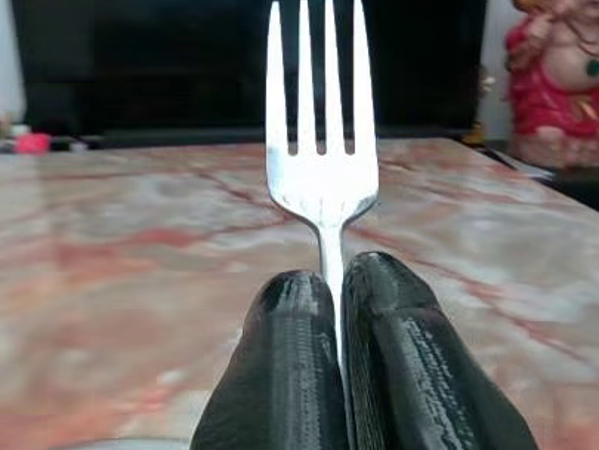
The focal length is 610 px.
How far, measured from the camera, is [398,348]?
0.070 m

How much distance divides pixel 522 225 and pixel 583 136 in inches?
39.06

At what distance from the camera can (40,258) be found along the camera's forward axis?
486mm

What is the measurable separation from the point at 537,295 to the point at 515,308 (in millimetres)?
28

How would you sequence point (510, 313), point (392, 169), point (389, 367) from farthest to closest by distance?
1. point (392, 169)
2. point (510, 313)
3. point (389, 367)

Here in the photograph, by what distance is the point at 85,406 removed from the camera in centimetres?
30.3

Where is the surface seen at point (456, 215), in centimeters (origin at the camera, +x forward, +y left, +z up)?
(58.9, -15.3, 0.9)

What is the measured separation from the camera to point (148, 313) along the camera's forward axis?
39.8 cm

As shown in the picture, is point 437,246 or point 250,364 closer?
point 250,364

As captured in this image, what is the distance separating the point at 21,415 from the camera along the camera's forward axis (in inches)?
11.68

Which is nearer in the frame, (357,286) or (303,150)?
(357,286)

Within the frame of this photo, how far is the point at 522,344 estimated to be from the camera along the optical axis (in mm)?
361

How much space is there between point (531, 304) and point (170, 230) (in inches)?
12.37

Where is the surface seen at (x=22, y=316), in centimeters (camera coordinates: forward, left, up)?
(39.4, 18.6, -6.1)

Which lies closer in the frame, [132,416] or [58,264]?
[132,416]

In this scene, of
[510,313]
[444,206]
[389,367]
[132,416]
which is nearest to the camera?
[389,367]

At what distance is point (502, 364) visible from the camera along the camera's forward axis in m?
0.341

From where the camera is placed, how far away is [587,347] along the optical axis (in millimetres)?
360

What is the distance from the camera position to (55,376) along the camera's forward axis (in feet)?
1.074

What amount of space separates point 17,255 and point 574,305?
434mm

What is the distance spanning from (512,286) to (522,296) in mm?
19

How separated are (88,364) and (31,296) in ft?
0.371

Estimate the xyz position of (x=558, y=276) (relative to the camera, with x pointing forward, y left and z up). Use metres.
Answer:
(0.455, -0.196, -0.039)
